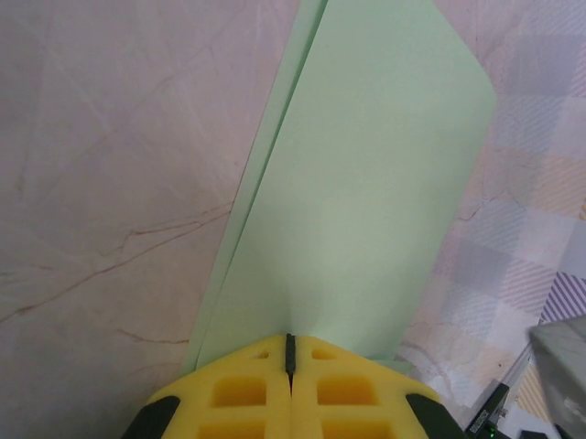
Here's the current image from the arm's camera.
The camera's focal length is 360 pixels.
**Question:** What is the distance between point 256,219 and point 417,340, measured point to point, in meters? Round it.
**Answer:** About 0.13 m.

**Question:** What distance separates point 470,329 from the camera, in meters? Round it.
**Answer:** About 0.24 m.

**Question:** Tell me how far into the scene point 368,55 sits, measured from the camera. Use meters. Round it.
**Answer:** About 0.08 m.

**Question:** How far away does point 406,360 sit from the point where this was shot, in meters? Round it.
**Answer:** About 0.17 m.

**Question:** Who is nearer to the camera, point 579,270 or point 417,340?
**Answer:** Point 417,340.

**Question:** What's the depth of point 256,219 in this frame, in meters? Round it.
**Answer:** About 0.07 m.

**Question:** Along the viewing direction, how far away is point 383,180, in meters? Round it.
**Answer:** About 0.10 m.

